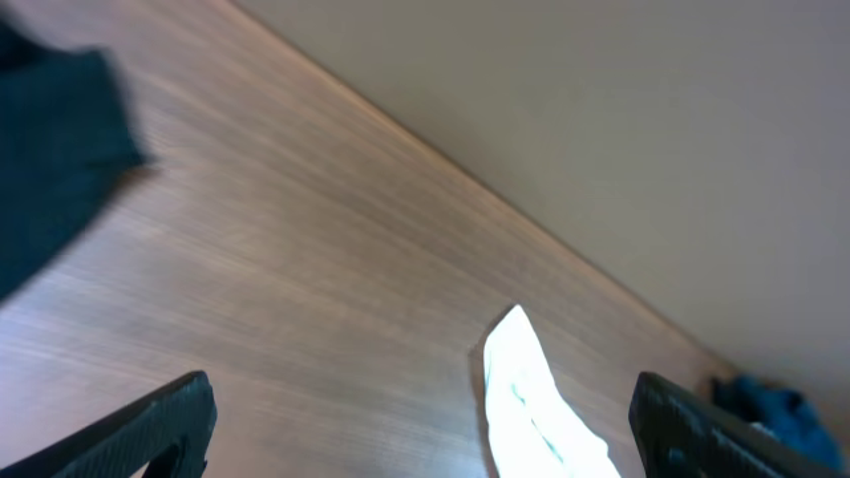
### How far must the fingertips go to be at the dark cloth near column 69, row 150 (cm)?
~26.0 cm

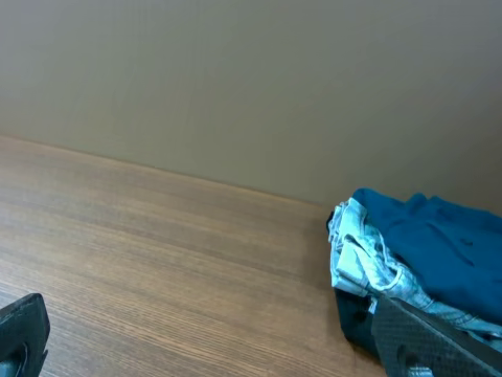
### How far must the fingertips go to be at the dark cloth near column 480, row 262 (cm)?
~35.5 cm

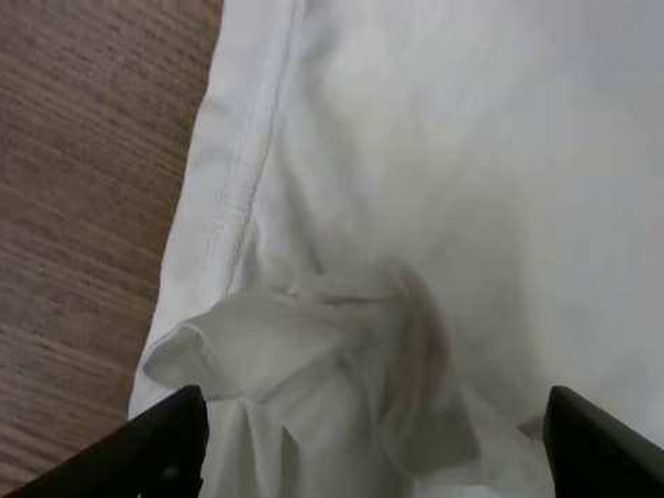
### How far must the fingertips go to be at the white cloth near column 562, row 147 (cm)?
~11.0 cm

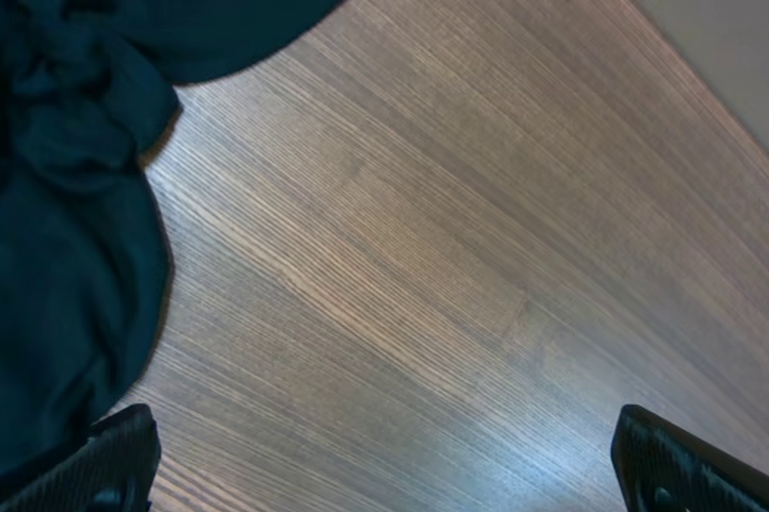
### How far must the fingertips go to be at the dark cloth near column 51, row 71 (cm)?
~26.5 cm

